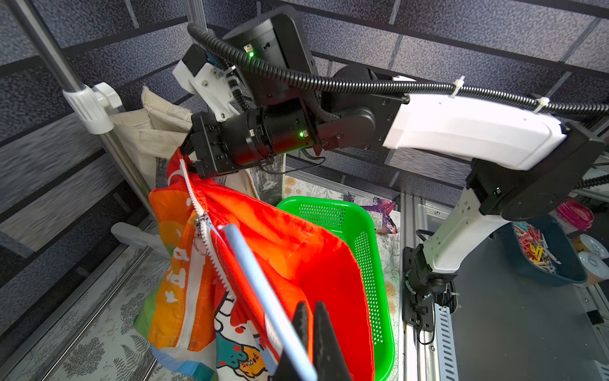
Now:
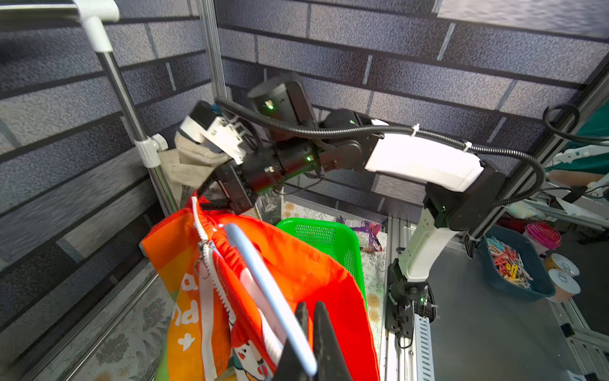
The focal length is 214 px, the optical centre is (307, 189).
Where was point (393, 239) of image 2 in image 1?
[407, 218]
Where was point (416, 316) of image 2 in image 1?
[436, 306]
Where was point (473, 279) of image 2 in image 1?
[495, 263]
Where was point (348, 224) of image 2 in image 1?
[358, 203]
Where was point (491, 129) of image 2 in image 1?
[547, 88]
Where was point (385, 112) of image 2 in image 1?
[413, 65]
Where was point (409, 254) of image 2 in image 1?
[439, 242]
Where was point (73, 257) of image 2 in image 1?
[18, 251]
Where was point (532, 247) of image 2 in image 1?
[560, 227]
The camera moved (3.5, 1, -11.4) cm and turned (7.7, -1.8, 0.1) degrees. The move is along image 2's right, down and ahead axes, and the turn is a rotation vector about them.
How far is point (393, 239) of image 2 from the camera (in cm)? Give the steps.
Same point in image 1: (407, 218)
Lens distortion: small
With the camera's turn undone = (407, 218) rotated by (-7.7, 1.8, -0.1) degrees = (418, 249)
Disparity in x = 418 - 393 = 25 px
Pixels from centre = 418 - 307 = 111 px
Depth = (focal length * move right - pixels from centre * move ahead) / disparity = (214 * 3.5 - 111 * (-11.4)) / 25 = (749 - (-1265.4)) / 25 = 2014.4 / 25 = 80.6 cm
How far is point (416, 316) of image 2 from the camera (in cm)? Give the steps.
Same point in image 1: (436, 306)
Lens distortion: small, but non-square pixels can throw off triangulation
Depth: about 60.5 cm
